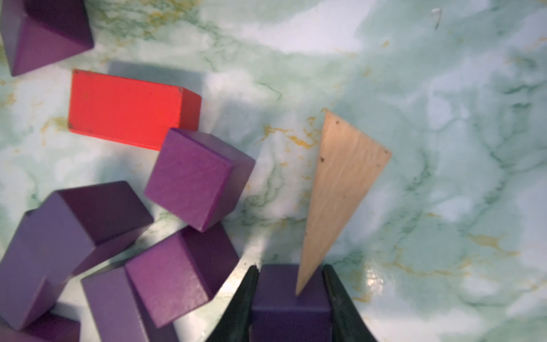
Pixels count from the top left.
More than 5 in between the camera and point (379, 196)? True or false?
False.

More than 6 in between the camera and point (254, 221)? True or false?
False.

More than 2 in between the camera and point (190, 327)? True or false?
True.

More than 1 in between the camera and point (183, 270)? True or false?
True.

